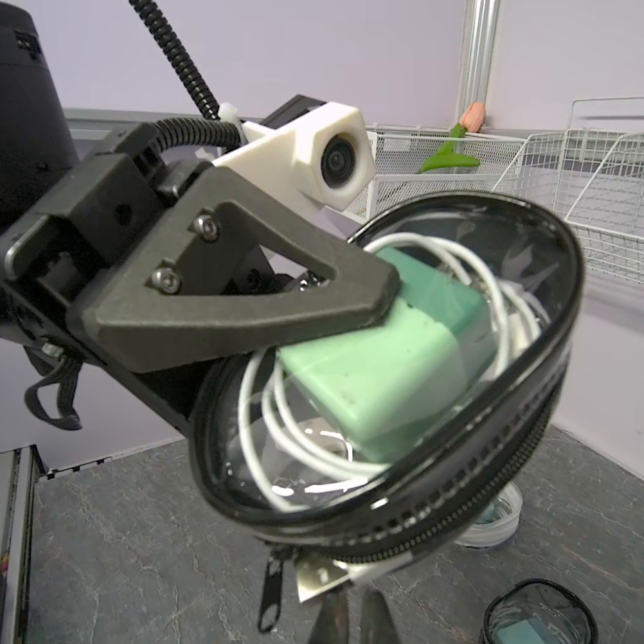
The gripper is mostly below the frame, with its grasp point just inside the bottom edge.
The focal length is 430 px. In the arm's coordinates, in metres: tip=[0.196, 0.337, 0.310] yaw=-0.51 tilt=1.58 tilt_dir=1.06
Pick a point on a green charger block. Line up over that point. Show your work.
Green charger block: pixel (382, 378)
Spot straight below the gripper: (351, 621)
Offset right in the image ≈ 0.007 m
Offset up in the image ≈ 0.021 m
Image right, in the arm's axes = (cos(yaw), sin(yaw)) = (cos(-0.51), sin(-0.51)) = (0.873, -0.488)
Image up, in the arm's axes = (-sin(yaw), cos(yaw)) = (0.488, 0.873)
Move = offset right × image right + offset up × image up = 0.007 × (0.873, -0.488) + 0.021 × (0.488, 0.873) = (0.016, 0.015) m
New position = tip + move = (0.196, 0.337) + (0.016, 0.015) = (0.212, 0.352) m
Distance to move = √(0.016² + 0.015²) = 0.022 m
Already lined up (within 0.02 m)? 0.022 ≥ 0.02, so no
